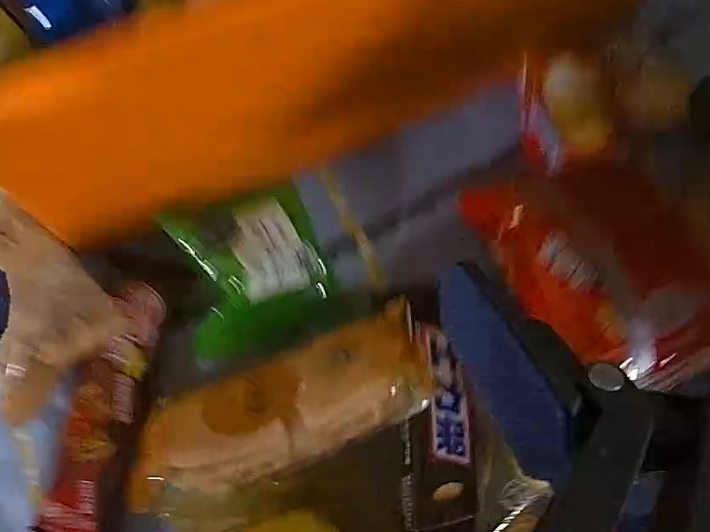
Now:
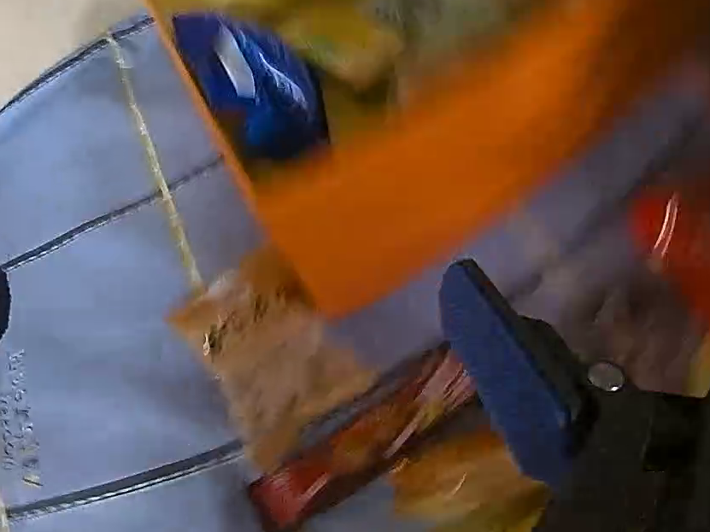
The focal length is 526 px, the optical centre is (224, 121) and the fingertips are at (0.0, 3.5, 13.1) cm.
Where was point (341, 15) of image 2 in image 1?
out of view
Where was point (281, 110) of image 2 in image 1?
[80, 2]
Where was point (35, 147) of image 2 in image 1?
out of view
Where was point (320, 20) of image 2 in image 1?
out of view
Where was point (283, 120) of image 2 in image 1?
[80, 13]
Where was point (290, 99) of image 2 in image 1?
out of view
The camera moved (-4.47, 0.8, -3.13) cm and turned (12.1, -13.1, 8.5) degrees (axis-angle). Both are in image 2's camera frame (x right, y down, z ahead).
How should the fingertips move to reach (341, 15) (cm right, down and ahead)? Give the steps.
Same point in image 1: out of view, so can't triangulate
Depth ≈ 30.5 cm
Right of the camera ≈ 7.0 cm
Down from the camera ≈ -6.3 cm
From the fingertips = (right, down, depth) − fingertips = (7.0, -6.3, 30.5) − (0.0, 3.5, 13.1) = (7.0, -9.8, 17.4) cm
Between the fingers? no
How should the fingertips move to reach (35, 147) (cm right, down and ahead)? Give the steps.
Same point in image 1: out of view, so can't triangulate
Depth ≈ 34.5 cm
Right of the camera ≈ -13.0 cm
Down from the camera ≈ 1.8 cm
From the fingertips = (right, down, depth) − fingertips = (-13.0, 1.8, 34.5) − (0.0, 3.5, 13.1) = (-13.0, -1.7, 21.4) cm
Between the fingers? no
